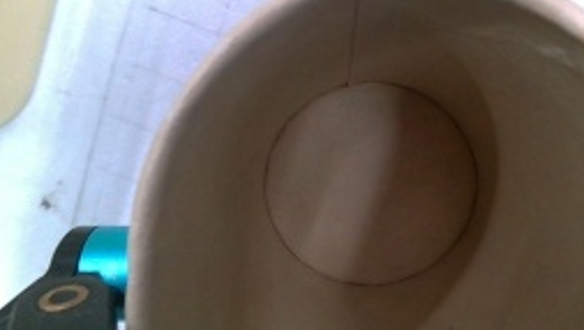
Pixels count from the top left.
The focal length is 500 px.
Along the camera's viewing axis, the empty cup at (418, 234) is 150 millimeters out.
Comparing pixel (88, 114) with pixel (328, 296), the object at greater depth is pixel (88, 114).
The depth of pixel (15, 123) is 182 millimeters.
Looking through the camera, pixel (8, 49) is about 155 millimeters away.
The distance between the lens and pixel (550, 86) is 71 millimeters.
